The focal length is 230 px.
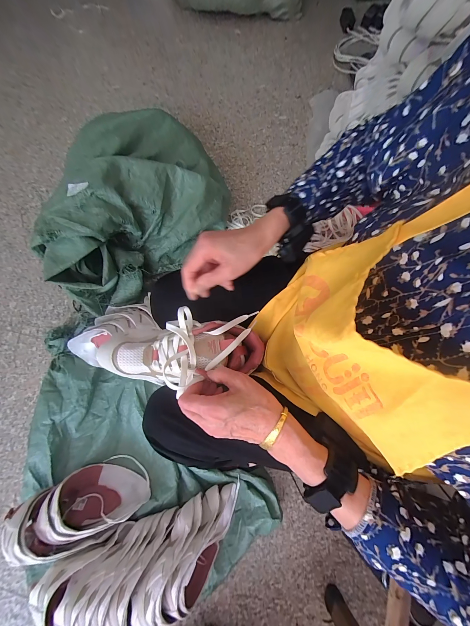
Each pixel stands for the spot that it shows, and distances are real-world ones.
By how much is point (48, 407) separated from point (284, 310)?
0.777 m

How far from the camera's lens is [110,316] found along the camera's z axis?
71.2 centimetres

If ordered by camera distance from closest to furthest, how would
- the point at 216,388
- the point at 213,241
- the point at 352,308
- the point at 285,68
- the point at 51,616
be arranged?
the point at 352,308, the point at 213,241, the point at 216,388, the point at 51,616, the point at 285,68

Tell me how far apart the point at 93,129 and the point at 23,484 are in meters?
1.058

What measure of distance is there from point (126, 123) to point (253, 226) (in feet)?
2.165

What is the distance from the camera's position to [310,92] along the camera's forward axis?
3.061 feet

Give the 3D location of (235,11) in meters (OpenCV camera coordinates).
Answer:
(0.001, -1.155, 0.875)

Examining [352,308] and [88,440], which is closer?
[352,308]

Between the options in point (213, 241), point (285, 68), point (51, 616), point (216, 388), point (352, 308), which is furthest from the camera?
point (285, 68)

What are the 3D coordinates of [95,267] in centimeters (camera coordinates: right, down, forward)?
(-45.4, -14.9, 74.3)

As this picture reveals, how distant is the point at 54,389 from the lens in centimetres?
72.2

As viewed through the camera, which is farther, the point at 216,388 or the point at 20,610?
the point at 20,610

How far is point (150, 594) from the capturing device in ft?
1.598

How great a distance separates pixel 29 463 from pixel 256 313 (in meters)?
0.828

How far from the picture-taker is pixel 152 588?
49.2 centimetres

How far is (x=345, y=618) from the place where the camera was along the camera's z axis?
1.683 feet

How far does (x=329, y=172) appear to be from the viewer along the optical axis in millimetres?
318

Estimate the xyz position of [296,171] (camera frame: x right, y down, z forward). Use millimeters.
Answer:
(248, -570, 923)

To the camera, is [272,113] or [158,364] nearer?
[158,364]

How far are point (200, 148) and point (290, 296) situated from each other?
70.8 centimetres

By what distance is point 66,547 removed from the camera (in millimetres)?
548

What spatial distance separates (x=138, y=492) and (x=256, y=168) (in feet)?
3.892

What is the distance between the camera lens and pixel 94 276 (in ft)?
2.382
